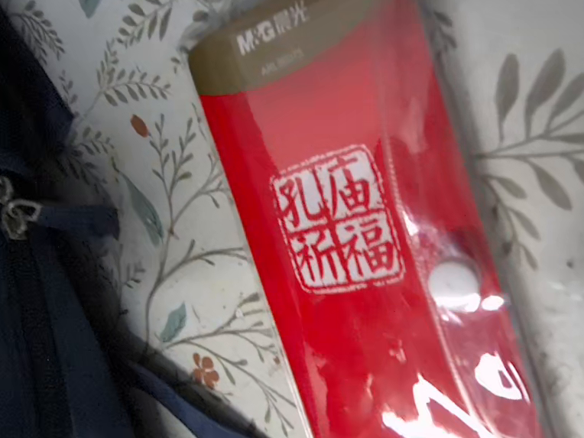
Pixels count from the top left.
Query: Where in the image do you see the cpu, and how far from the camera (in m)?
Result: Not visible
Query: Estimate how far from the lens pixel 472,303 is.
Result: 0.128 meters
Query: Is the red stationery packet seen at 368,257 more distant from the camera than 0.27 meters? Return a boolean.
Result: False
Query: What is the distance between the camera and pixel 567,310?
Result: 0.122 meters
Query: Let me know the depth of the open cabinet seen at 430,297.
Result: No open cabinet visible
